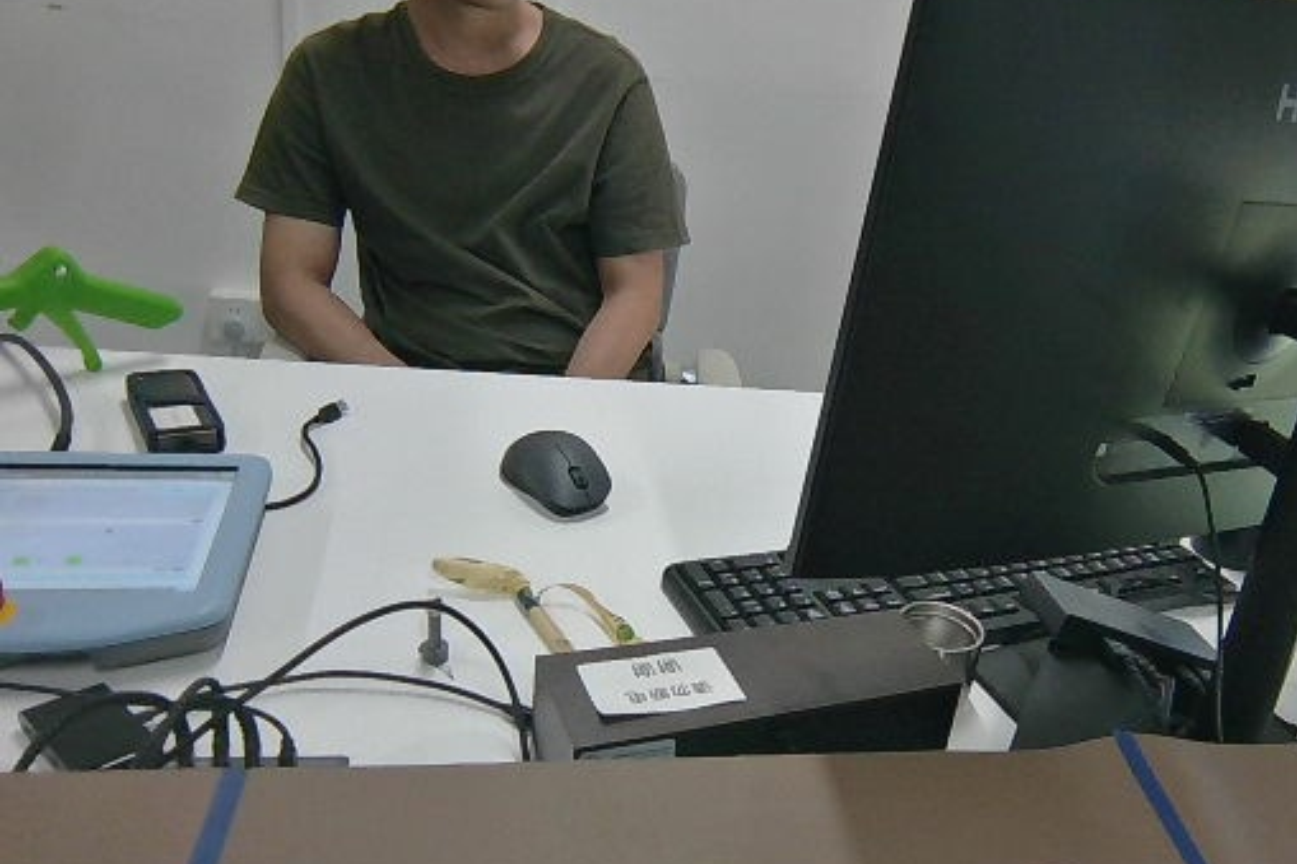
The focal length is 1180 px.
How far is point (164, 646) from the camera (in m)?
0.677
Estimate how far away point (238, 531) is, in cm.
76.5
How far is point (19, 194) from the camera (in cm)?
203.7
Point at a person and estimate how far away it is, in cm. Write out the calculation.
Position in the image: (472, 136)
Edge pixels: (265, 111), (665, 135)
Span in the image = √((665 - 265)² + (135 - 111)²) = 401 px
True span ≈ 47.2 cm
Depth = focal length × true span / span in the image = 1180 × 47.2 / 401 = 138.9 cm
